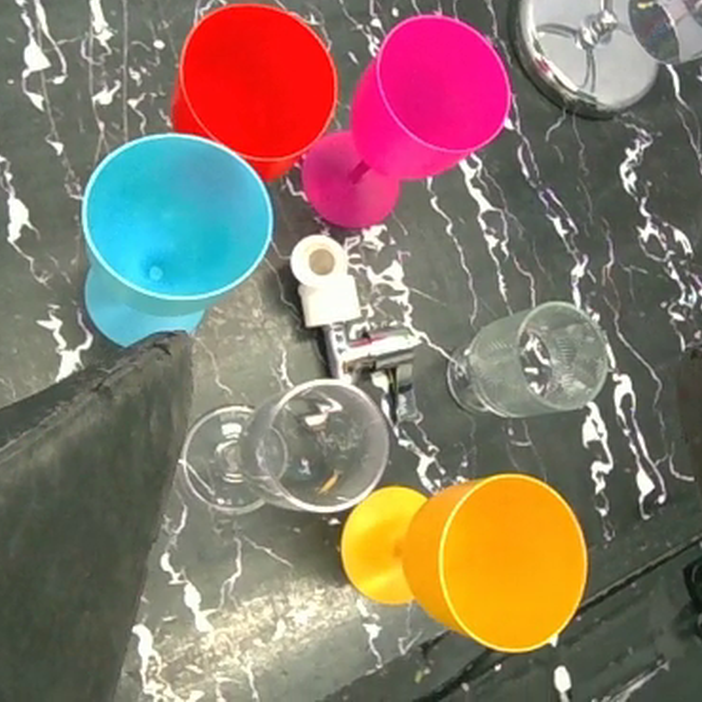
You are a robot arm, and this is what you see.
> Quick one: tapping the red cup located at (255, 93) to move it farther from the pink cup located at (433, 84). right or left side, as seen in the image?
Right
> If this image were shown on a transparent display and viewed from its back, is the red cup located at (255, 93) to the right or left of the pink cup located at (433, 84)?
Right
